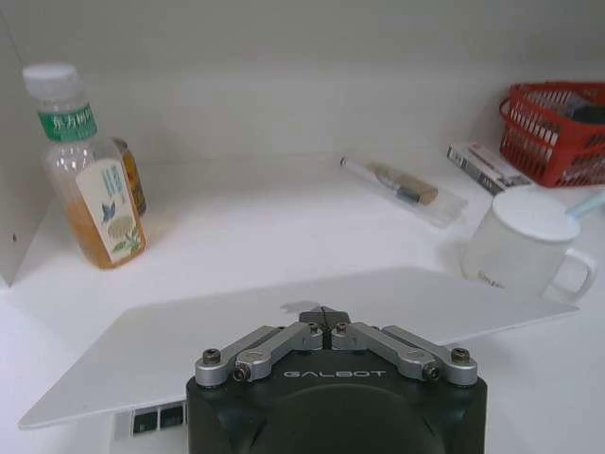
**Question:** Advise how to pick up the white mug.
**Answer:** Grip the handle, keeping it upright

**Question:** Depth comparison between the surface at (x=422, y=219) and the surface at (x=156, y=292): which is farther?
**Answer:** The surface at (x=422, y=219) is more distant.

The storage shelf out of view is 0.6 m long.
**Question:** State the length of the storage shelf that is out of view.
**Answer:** The storage shelf is 0.6 m long.

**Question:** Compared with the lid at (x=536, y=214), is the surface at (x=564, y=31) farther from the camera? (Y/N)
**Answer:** Y

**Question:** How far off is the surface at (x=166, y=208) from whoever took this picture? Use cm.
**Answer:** Close to 48.3cm.

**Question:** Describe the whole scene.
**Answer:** A black gripper marked GALBOT is in front of a thin pale panel on a white surface. Behind the panel are a drink bottle with a green band at the left and a white mug at the right. A red plastic basket, a small box and a clear package are further back.

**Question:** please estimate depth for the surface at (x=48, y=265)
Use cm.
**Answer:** That's 39.4cm.

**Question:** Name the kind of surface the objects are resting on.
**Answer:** A plain white surface

